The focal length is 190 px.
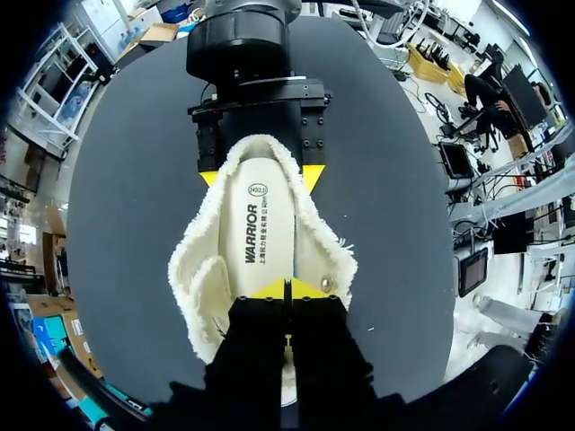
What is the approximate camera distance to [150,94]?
22.8cm

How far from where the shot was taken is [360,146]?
203 mm

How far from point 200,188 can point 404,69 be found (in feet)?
6.55

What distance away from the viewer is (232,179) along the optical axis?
158 mm

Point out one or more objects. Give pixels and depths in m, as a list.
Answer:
- printed insole [265,243]: 0.155 m

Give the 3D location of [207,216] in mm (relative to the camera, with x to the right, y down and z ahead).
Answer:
(-58, 4, 127)

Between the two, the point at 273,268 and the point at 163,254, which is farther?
the point at 163,254

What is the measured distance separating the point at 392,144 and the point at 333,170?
0.09 metres

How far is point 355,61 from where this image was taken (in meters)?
0.24

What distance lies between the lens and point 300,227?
15.3 cm

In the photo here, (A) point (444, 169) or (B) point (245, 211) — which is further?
(A) point (444, 169)

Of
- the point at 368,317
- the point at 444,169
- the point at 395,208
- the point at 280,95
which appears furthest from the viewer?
the point at 444,169

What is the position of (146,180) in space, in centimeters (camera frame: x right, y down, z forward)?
(-18.5, -3.9, 19.4)

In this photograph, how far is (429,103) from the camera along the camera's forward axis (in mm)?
1173

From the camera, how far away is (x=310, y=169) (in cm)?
16.1

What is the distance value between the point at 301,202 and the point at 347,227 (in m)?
0.07

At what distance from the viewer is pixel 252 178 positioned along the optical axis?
0.539ft

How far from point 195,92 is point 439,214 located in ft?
1.27
